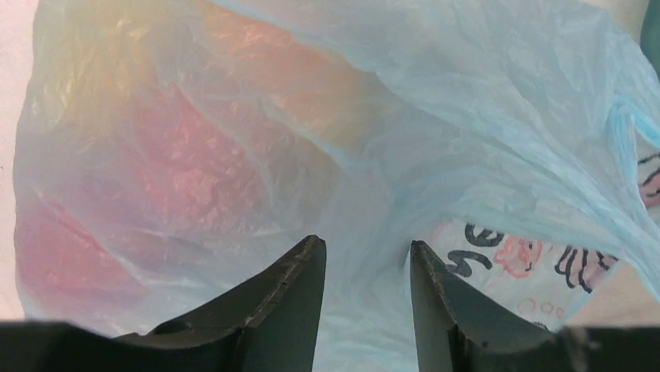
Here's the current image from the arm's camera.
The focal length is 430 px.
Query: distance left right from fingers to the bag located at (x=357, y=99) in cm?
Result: Left: 0.8 cm
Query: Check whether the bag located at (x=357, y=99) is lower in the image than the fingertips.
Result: No
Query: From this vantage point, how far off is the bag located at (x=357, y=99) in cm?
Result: Roughly 23.0 cm
